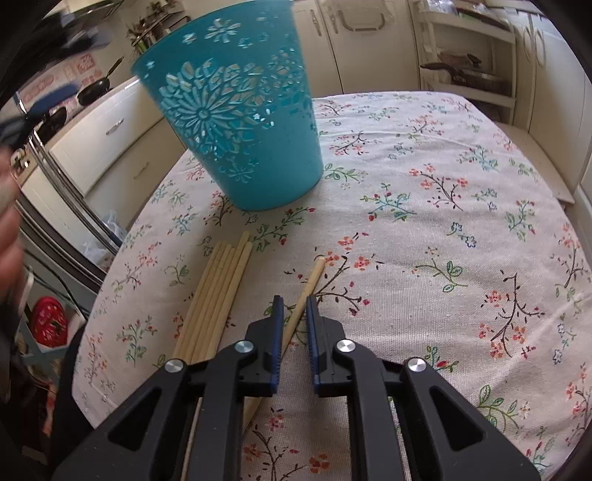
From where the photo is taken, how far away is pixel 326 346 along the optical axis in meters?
0.08

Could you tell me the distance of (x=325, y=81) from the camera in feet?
2.75

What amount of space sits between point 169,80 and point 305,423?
20.1cm

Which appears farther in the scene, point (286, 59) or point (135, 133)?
point (135, 133)

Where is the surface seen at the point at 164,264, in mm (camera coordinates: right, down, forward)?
(-125, 16, 189)

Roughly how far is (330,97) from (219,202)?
26.5 centimetres

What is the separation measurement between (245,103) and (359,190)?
110 millimetres

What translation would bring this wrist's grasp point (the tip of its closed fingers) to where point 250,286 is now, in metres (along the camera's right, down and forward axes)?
(-0.032, -0.010, 0.021)

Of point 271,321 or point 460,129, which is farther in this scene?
point 460,129

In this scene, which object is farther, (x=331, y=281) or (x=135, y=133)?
(x=135, y=133)

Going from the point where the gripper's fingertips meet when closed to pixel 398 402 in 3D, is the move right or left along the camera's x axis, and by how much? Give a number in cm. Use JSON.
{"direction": "right", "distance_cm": 3.4}

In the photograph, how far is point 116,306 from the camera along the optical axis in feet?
0.57

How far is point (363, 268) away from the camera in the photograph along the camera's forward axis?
13.5 cm

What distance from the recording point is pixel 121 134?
0.85 metres

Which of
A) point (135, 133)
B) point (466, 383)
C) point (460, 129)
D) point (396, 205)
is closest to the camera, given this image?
point (466, 383)

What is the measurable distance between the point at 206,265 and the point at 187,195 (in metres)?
0.12

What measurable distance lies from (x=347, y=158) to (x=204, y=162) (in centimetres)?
13.3

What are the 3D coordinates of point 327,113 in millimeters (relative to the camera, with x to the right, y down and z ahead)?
(45, -191, 282)

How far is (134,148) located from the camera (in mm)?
975

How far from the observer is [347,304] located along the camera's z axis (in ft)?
0.41

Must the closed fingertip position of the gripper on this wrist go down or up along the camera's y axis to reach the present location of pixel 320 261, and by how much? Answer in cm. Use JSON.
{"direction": "up", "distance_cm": 2.8}

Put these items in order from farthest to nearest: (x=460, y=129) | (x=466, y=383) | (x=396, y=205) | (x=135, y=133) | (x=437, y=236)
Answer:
(x=135, y=133)
(x=460, y=129)
(x=396, y=205)
(x=437, y=236)
(x=466, y=383)

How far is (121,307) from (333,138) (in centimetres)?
29.2

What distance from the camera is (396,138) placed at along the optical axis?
8.14 inches

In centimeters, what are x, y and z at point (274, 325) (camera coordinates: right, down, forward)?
(-0.9, 3.3, 9.4)

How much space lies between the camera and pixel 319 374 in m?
0.07

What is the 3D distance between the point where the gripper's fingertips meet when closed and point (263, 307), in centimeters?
2.3
